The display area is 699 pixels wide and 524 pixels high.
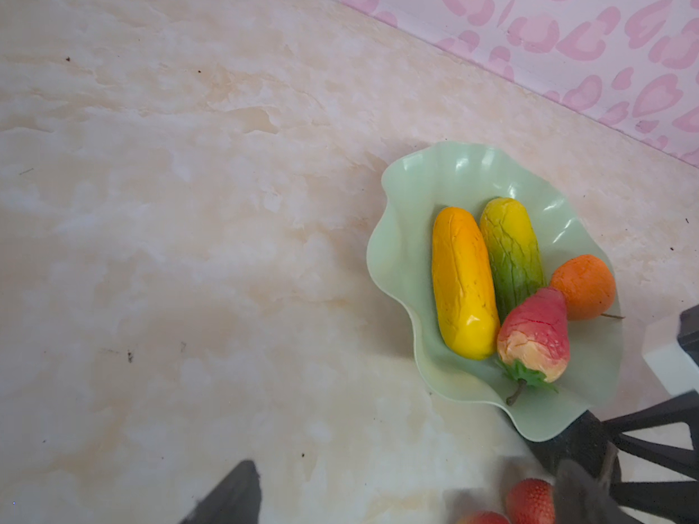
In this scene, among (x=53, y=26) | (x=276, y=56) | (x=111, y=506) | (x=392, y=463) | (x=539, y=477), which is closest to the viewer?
(x=111, y=506)

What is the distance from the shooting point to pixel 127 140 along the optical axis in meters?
0.301

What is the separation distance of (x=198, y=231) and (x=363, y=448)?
0.179 m

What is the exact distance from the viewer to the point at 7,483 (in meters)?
0.202

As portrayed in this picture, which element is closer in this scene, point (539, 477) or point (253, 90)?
point (539, 477)

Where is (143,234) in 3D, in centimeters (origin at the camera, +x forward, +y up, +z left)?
(27.4, 1.7, 13.2)

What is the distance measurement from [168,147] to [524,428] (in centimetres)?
31.1

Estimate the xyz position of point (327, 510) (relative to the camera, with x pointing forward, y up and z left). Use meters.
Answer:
(0.227, -0.137, 0.011)

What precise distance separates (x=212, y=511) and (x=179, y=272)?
20.8 centimetres

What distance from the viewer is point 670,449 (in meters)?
0.236

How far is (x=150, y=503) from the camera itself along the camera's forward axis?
0.210 metres

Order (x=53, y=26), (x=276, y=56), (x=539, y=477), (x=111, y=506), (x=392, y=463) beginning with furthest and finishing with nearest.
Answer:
(x=276, y=56), (x=53, y=26), (x=539, y=477), (x=392, y=463), (x=111, y=506)

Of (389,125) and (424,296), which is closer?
(424,296)

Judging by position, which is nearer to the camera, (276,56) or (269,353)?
(269,353)

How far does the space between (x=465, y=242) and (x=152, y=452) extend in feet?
0.776

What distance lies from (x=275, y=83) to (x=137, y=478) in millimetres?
310

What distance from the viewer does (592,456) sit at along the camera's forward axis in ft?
0.824

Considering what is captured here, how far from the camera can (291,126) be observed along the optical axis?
35.4 cm

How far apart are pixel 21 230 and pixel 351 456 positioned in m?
0.235

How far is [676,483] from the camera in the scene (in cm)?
18.2

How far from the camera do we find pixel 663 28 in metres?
0.466

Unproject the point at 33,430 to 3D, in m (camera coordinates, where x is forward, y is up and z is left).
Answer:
(0.213, -0.079, 0.154)

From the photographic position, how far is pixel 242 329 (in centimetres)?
26.2
